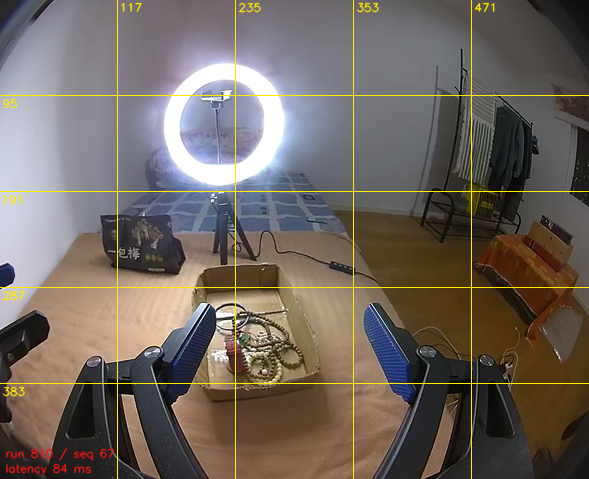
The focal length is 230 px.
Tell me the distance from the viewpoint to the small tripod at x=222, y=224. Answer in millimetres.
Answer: Approximately 489 mm
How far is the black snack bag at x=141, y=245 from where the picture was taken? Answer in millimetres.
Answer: Approximately 466 mm
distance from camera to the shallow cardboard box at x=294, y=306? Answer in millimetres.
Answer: Approximately 381 mm
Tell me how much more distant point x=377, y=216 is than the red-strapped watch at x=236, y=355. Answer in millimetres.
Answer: Approximately 1583 mm
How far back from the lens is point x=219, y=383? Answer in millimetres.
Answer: Approximately 277 mm
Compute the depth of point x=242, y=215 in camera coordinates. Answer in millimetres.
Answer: Approximately 868 mm
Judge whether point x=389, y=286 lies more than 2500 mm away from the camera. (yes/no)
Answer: No
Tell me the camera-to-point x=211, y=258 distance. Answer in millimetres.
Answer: Approximately 579 mm
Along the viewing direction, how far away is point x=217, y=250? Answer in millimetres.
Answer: Approximately 605 mm
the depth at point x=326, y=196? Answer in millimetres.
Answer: Approximately 1821 mm
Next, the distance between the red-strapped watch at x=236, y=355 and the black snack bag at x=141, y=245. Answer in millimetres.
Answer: Approximately 376 mm
